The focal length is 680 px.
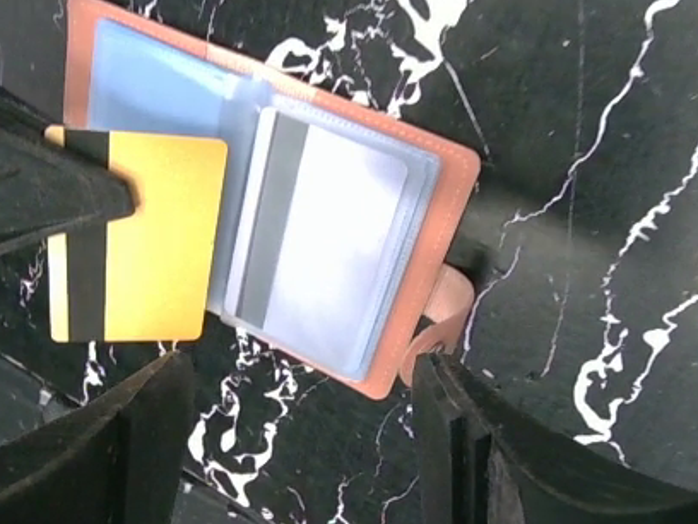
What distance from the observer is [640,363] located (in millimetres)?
217

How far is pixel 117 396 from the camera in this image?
0.358 ft

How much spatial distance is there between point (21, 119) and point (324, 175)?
93mm

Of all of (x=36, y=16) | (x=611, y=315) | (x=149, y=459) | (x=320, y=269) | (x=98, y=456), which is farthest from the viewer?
(x=36, y=16)

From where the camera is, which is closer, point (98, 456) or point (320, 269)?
point (98, 456)

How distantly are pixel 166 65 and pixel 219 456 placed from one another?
179mm

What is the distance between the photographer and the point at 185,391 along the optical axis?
0.138m

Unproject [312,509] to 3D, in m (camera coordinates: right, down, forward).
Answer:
(-0.017, 0.113, 0.304)

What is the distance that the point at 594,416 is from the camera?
9.07 inches

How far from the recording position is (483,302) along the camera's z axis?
23.1 centimetres

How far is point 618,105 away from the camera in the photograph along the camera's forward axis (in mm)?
192

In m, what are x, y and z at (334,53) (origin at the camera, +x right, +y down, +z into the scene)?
(-0.005, -0.067, 0.219)

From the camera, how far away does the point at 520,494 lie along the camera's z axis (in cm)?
7.2

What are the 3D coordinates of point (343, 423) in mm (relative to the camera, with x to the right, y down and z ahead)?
(-3, 67, 276)

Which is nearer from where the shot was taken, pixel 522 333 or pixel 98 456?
pixel 98 456

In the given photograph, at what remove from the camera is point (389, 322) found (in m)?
0.239

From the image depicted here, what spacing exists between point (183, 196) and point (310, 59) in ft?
0.200

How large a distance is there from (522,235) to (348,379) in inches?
3.42

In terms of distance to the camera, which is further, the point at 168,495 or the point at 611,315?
the point at 611,315

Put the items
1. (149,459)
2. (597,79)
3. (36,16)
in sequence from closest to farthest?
(149,459)
(597,79)
(36,16)

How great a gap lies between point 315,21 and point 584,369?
144mm

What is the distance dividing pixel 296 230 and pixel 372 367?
2.30 inches

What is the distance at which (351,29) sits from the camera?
0.701ft
